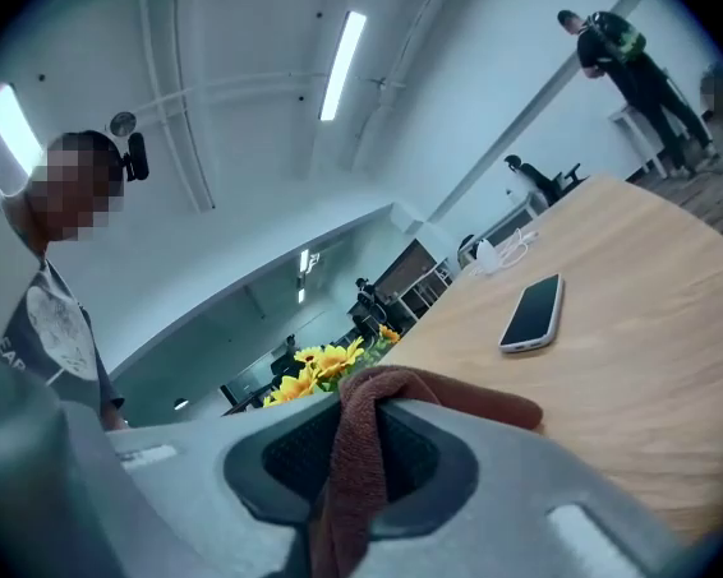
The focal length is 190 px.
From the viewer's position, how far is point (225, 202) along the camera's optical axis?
7.601 feet

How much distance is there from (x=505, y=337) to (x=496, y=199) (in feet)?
10.264

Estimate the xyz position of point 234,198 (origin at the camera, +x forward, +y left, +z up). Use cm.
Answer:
(238.6, 185.1, 135.1)

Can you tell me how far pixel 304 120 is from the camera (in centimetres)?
216.0

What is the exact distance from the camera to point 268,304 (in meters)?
5.431

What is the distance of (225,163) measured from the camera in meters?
1.952

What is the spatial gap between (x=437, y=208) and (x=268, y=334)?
5.273 metres

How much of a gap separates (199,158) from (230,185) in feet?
2.313

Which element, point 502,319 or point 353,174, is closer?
point 502,319

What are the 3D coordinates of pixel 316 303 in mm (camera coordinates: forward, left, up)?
(5898, 1415, -437)

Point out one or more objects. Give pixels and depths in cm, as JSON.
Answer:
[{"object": "phone", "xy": [530, 313], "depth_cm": 23.5}]

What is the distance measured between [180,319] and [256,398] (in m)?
1.229

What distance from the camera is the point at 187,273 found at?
5.947 feet

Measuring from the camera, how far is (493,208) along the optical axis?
2.502 meters

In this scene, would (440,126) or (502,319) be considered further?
(440,126)

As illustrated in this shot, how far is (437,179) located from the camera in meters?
2.776

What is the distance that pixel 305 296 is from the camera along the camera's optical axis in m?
5.864

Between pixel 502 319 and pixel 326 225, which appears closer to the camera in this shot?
pixel 502 319
